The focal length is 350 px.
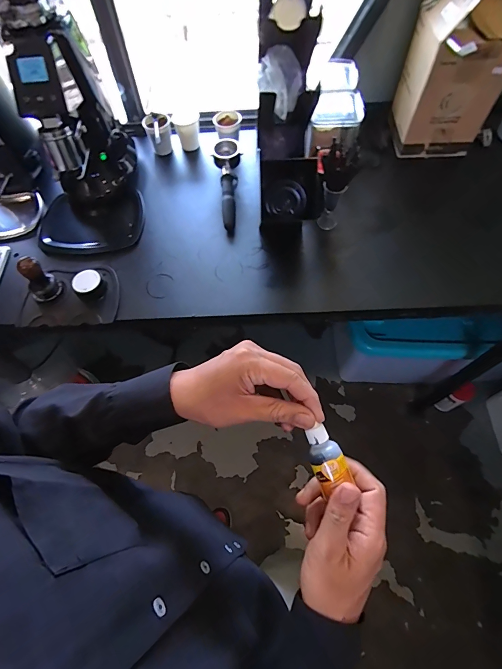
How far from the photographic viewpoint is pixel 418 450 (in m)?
1.49

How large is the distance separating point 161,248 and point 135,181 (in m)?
0.24

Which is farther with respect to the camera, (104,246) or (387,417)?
(387,417)

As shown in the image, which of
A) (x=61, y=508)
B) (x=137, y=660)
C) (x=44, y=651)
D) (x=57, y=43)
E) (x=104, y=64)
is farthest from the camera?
(x=104, y=64)

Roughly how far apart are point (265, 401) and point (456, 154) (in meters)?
0.96

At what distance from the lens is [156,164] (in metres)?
0.98

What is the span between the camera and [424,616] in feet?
4.08

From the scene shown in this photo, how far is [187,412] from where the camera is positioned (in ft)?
1.09

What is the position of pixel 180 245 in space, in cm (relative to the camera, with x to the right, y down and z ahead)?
(-16.4, -20.7, 81.6)

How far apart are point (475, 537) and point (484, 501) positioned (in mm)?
137

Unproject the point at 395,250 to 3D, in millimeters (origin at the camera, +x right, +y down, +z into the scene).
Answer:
(317, -186, 785)

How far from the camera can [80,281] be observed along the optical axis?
71.3cm

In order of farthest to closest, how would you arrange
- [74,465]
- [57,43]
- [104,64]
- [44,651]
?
[104,64]
[57,43]
[74,465]
[44,651]

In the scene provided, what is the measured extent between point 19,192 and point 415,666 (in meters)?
1.90

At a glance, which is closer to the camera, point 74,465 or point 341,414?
point 74,465

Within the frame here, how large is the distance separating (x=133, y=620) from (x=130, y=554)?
2.10 inches

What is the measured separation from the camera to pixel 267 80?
2.211ft

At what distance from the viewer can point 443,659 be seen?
46.91 inches

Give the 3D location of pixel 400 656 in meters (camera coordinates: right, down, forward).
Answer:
(0.511, 1.101, 1.210)

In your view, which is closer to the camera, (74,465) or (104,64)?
(74,465)

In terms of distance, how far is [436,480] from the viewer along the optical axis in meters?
1.42

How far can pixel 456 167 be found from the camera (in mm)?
937

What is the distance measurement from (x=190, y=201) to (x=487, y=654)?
172.0 centimetres
